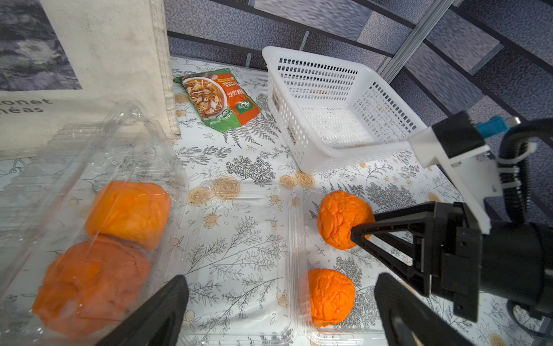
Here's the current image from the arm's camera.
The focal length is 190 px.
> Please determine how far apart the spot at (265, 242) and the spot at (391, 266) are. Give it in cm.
15.3 cm.
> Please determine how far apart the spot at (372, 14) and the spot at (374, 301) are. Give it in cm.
68.0 cm.
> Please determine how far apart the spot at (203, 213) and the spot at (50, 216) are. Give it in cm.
16.0 cm.
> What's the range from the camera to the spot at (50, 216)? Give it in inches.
4.3 in.
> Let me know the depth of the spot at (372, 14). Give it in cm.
56.4 cm.
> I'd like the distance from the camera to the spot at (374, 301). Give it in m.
0.281 m.
